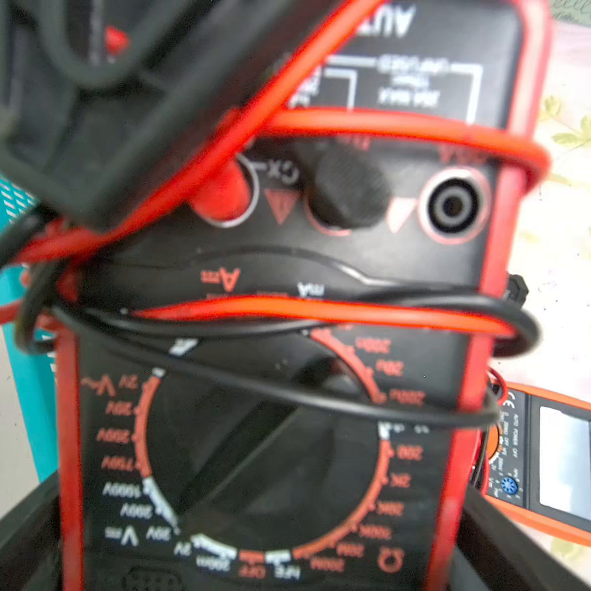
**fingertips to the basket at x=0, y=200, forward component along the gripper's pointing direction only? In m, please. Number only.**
0.211

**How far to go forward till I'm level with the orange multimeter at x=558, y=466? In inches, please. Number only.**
3.0

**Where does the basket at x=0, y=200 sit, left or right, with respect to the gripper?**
left

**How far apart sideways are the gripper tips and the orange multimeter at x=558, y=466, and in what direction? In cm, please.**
19.5 right

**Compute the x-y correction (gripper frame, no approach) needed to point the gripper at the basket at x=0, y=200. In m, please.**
0.206 left, 0.025 up

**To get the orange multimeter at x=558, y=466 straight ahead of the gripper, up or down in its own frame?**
down

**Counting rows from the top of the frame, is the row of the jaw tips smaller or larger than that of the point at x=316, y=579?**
smaller

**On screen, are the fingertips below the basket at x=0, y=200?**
yes

